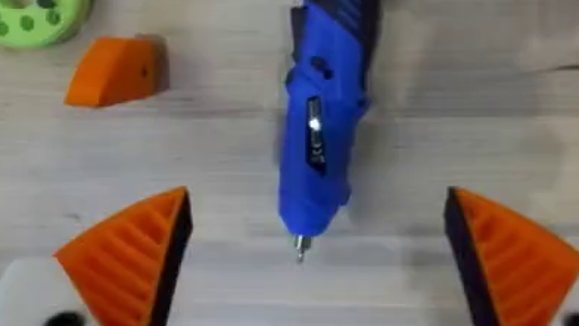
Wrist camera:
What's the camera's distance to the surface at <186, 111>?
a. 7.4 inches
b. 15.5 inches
b

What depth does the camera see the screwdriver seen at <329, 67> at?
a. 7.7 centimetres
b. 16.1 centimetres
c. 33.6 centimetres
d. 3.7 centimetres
c

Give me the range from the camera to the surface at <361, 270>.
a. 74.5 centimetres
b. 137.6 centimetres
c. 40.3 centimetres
c

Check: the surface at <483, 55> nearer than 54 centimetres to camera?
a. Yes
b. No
a

